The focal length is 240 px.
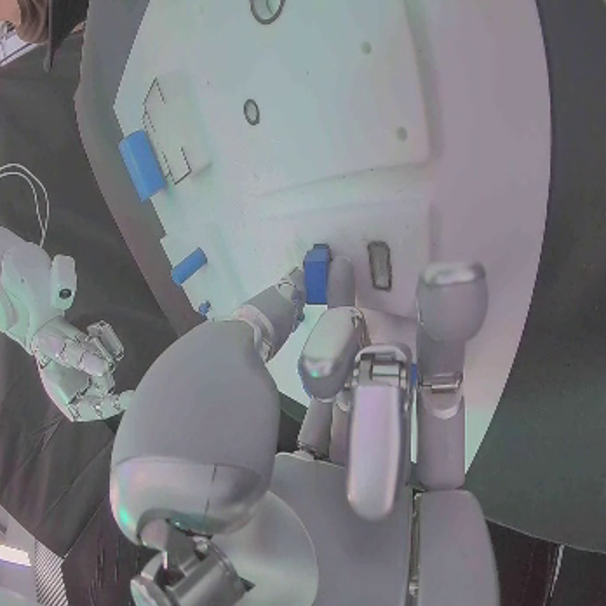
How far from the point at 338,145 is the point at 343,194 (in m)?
0.02

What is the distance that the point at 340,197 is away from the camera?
0.401 feet

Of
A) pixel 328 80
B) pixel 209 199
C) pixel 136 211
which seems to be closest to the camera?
pixel 328 80

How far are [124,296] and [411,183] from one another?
1.15m

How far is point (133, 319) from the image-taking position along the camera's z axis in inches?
36.05

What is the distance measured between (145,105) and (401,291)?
0.23m

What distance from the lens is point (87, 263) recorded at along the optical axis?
726 millimetres

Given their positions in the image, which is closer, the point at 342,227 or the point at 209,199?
the point at 342,227

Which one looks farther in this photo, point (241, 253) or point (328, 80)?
point (241, 253)

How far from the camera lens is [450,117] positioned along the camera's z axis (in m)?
0.07

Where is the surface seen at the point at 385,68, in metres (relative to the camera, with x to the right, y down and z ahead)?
(0.033, -0.073, 0.073)

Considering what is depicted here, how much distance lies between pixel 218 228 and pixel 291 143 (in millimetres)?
119

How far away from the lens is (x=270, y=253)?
17.8cm

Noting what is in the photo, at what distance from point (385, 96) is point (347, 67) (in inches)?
0.74

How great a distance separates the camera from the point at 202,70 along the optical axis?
0.12 meters

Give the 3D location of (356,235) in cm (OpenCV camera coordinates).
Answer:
(2.8, -2.9, 12.3)

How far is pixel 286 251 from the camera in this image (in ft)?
0.54

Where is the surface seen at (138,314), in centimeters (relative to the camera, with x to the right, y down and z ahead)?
(-75.8, 3.3, 93.1)

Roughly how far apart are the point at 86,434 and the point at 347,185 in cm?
131.8

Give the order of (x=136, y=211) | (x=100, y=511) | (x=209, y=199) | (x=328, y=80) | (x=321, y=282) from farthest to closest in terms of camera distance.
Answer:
(x=100, y=511) → (x=136, y=211) → (x=209, y=199) → (x=321, y=282) → (x=328, y=80)

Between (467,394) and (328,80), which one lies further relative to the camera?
(467,394)

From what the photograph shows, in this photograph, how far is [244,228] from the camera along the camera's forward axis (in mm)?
185

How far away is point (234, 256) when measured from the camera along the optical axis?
217 millimetres
